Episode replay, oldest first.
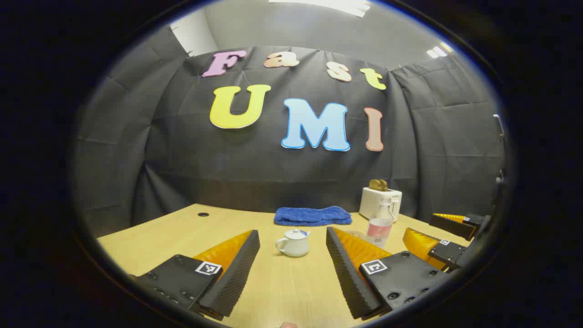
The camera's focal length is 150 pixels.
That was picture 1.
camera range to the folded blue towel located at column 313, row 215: 66.7 cm
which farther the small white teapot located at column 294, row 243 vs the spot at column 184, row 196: the spot at column 184, row 196
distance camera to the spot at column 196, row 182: 72.9 cm
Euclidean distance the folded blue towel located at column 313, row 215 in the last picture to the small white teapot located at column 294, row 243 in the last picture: 33.0 cm
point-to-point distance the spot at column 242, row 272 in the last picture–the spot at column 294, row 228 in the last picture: 54.4 cm
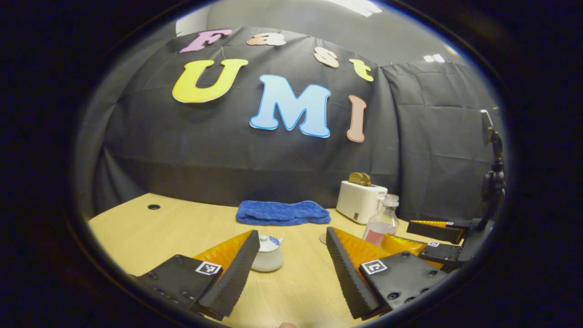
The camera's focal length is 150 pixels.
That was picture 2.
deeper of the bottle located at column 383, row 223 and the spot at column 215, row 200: the spot at column 215, row 200
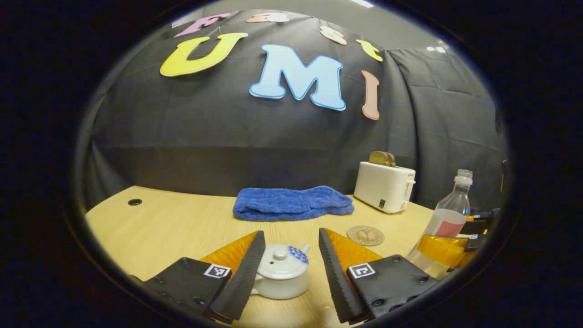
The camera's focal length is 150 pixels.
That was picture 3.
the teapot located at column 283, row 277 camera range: 10.8 cm
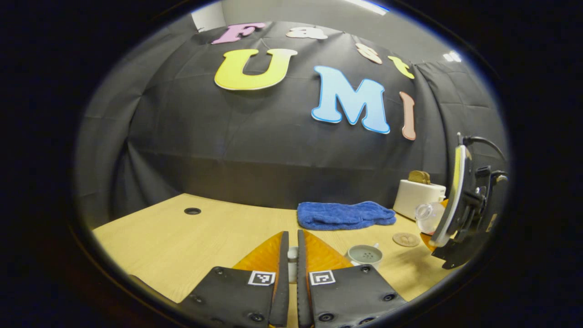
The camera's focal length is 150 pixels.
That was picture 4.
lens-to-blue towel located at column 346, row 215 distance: 44.8 cm
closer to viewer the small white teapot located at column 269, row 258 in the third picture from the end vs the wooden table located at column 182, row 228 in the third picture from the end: the small white teapot
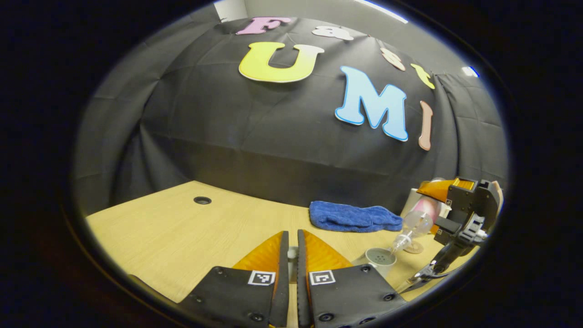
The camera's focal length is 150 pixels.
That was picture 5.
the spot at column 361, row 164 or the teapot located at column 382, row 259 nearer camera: the teapot located at column 382, row 259
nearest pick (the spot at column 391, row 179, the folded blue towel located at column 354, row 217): the folded blue towel located at column 354, row 217
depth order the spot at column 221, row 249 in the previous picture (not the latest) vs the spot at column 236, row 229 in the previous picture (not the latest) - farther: the spot at column 236, row 229 in the previous picture (not the latest)
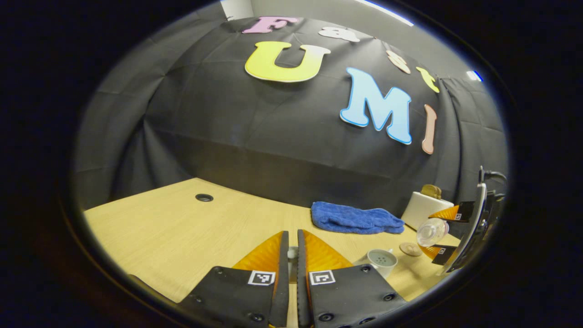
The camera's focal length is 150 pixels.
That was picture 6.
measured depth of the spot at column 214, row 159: 53.5 cm
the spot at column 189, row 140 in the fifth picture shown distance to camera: 49.7 cm
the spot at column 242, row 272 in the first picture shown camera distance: 7.7 cm
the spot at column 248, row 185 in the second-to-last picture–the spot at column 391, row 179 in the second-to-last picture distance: 62.4 cm
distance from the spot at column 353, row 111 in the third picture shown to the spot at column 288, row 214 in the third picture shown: 54.8 cm
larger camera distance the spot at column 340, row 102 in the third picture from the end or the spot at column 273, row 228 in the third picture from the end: the spot at column 340, row 102 in the third picture from the end
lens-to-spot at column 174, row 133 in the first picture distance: 71.8 cm
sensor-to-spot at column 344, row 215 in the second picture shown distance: 61.9 cm
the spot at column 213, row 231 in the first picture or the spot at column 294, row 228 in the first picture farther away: the spot at column 294, row 228 in the first picture
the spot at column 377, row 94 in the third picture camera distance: 58.8 cm
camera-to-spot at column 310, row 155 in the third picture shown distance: 53.9 cm
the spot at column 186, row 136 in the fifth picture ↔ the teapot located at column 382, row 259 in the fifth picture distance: 77.1 cm
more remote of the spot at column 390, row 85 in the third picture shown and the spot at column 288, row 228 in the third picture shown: the spot at column 390, row 85 in the third picture shown
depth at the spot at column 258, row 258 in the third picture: 10.7 cm
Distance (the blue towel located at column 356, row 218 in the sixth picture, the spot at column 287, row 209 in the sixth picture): 25.2 cm
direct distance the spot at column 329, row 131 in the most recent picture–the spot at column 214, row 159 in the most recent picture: 47.6 cm
